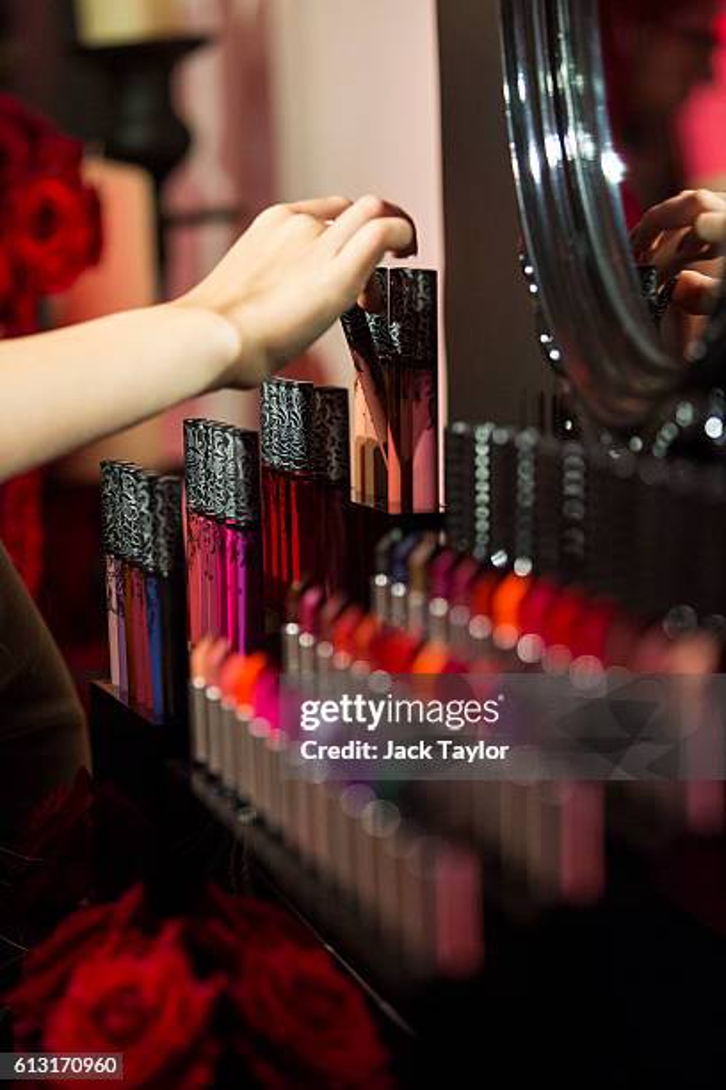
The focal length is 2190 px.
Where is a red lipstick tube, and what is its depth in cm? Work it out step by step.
Position in the image: (242, 542)
Opposite edges: (239, 428), (246, 654)
Size in pixels = sqrt((246 - 239)^2 + (654 - 428)^2) = 226 px
Actual size ≈ 10.8 cm
Depth = focal length * actual size / size in pixels = 2190 * 10.8 / 226 = 104.7 cm
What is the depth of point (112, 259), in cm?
130.3
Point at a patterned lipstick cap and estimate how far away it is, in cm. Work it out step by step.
Position in the image: (166, 524)
Opposite edges: (166, 476), (168, 574)
Size in pixels = sqrt((168 - 166)^2 + (574 - 476)^2) = 98 px
Actual size ≈ 4.7 cm
Depth = focal length * actual size / size in pixels = 2190 * 4.7 / 98 = 105.0 cm
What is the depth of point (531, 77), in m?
1.037
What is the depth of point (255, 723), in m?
1.020
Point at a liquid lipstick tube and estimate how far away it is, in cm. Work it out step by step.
Position in the image: (150, 599)
Opposite edges: (143, 472), (155, 715)
Size in pixels = sqrt((155 - 143)^2 + (715 - 472)^2) = 243 px
Actual size ≈ 12.0 cm
Depth = focal length * actual size / size in pixels = 2190 * 12.0 / 243 = 108.1 cm
